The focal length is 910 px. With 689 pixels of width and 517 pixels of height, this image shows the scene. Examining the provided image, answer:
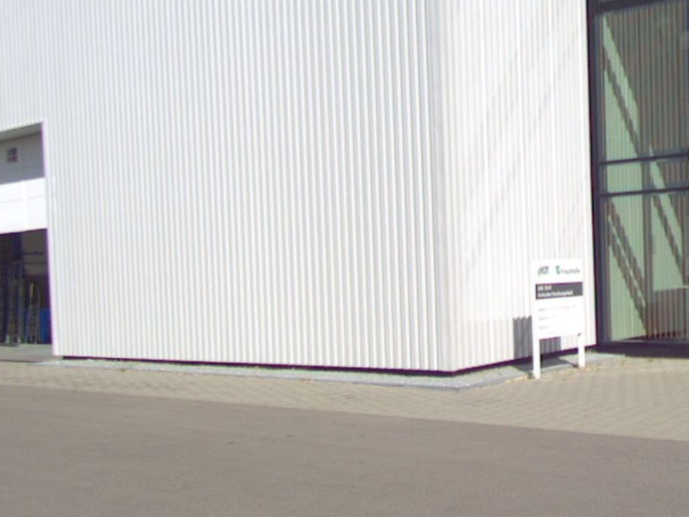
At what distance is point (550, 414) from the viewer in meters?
8.74

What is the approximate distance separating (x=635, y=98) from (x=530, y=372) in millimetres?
6242

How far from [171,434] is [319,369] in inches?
163

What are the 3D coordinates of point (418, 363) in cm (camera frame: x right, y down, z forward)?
(98, 132, 1174)

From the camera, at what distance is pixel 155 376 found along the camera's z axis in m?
14.6

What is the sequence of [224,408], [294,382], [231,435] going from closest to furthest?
[231,435]
[224,408]
[294,382]

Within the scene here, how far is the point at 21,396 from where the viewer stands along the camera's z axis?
13384 millimetres

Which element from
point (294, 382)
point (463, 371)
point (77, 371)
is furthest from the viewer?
point (77, 371)

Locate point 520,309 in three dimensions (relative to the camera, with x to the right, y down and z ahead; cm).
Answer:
(250, 70, 1259)

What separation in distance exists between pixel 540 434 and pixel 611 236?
748 cm

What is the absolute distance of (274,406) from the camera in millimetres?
10558

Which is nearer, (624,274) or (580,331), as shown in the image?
(580,331)

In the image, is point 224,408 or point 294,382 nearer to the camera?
point 224,408

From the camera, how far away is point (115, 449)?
887cm

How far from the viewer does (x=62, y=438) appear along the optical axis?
9532 mm

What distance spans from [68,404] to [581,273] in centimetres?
692

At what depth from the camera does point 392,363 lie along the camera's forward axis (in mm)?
12060

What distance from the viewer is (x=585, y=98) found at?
558 inches

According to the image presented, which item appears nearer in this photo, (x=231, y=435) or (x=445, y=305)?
(x=231, y=435)

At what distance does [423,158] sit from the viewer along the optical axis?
38.3 ft

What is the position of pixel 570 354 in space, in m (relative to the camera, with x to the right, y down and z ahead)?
(3.55, 1.45, 13.83)

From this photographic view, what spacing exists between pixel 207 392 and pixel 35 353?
10.5 m

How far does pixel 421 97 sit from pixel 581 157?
3.58m
